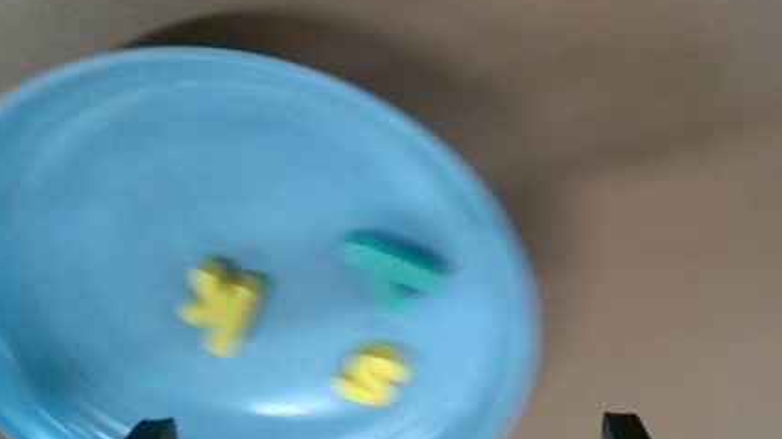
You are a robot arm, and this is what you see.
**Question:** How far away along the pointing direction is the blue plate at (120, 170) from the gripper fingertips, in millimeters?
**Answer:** 67mm more.

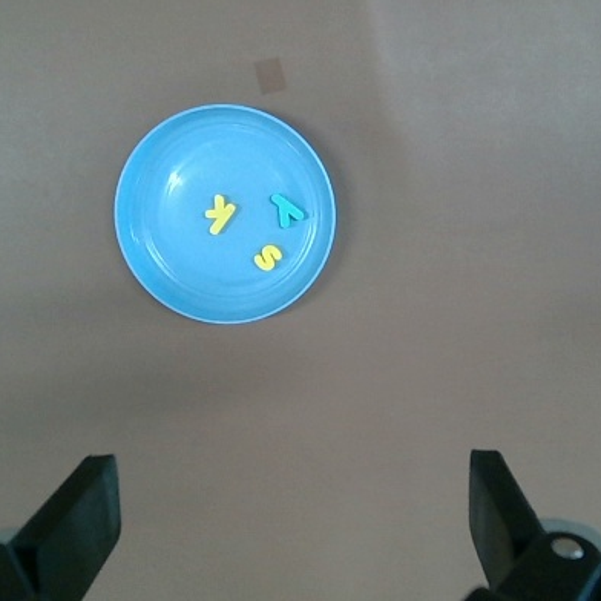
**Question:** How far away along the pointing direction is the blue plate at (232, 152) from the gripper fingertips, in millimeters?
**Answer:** 389mm more.

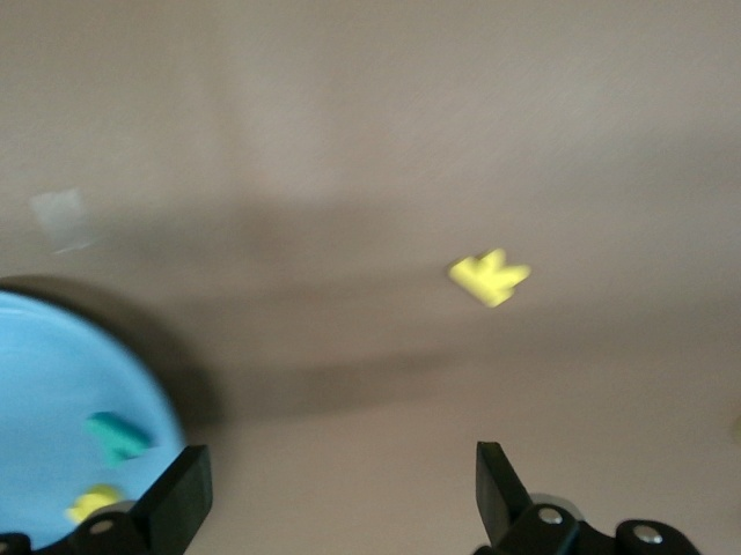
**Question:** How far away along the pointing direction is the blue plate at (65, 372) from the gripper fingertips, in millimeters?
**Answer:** 80mm more.

